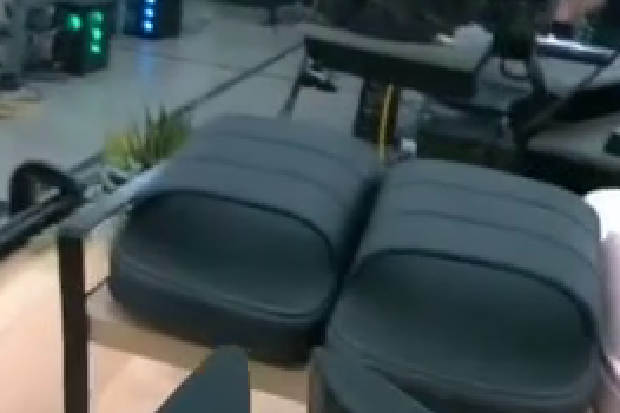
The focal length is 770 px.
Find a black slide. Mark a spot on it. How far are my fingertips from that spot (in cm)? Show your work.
Where the fingertips would meet: at (286, 387), depth ≈ 11.0 cm
Black slide: at (470, 307), depth ≈ 26.3 cm
Forward = object depth - fingertip depth = 26.3 - 11.0 = 15.3 cm
Right of the fingertips ≈ 7.8 cm
Down from the fingertips ≈ 0.0 cm
Distance = sqrt(forward^2 + right^2 + down^2) = sqrt(15.3^2 + 7.8^2 + 0.0^2) = 17.2 cm
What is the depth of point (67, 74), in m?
4.998
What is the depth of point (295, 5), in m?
5.789
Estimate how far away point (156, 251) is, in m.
0.298
